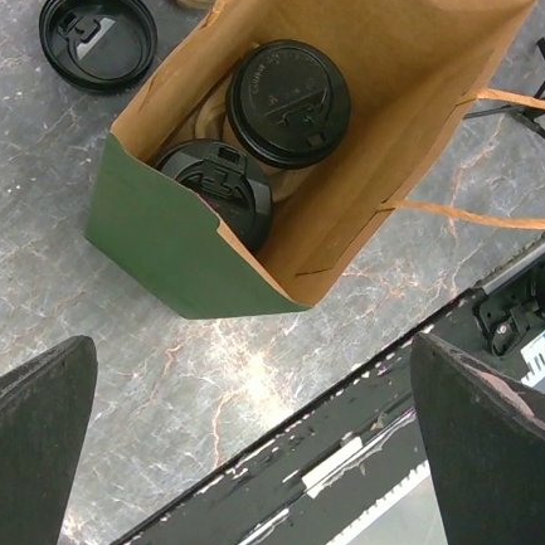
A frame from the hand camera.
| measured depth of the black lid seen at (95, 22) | 18 inches. |
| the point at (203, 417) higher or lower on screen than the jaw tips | Lower. |
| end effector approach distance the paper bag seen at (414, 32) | 10 inches. |
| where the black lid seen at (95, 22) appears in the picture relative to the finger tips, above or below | Above. |
